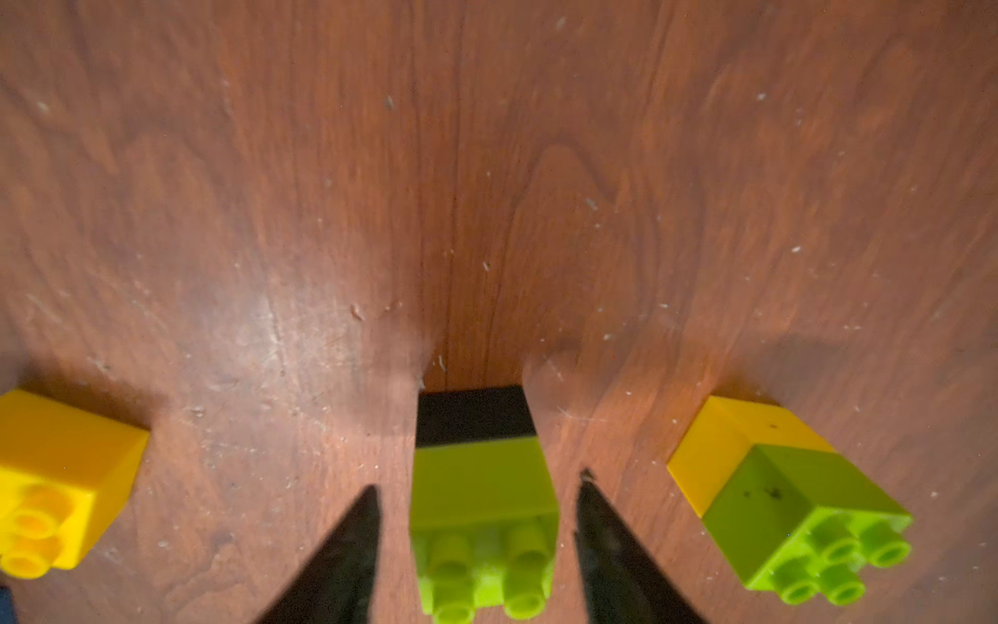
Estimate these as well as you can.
(1) Which one is closer to the fingertips here, the lime-green brick seen at (x=483, y=512) or the yellow brick seen at (x=733, y=425)?
Solution: the lime-green brick
